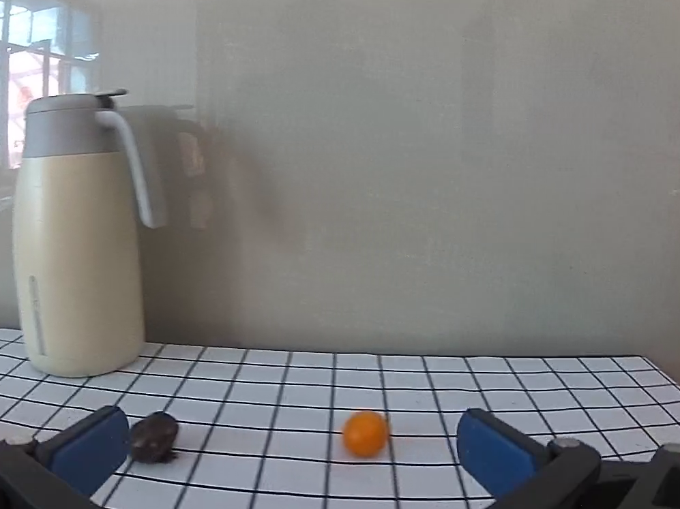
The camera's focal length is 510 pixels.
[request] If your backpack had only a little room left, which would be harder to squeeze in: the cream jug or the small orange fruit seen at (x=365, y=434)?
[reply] The cream jug
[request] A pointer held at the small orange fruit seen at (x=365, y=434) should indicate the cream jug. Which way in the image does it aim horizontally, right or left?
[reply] Left
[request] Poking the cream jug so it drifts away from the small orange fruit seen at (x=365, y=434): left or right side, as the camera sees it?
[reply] Right
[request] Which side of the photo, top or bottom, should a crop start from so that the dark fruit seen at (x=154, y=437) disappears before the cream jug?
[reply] Bottom
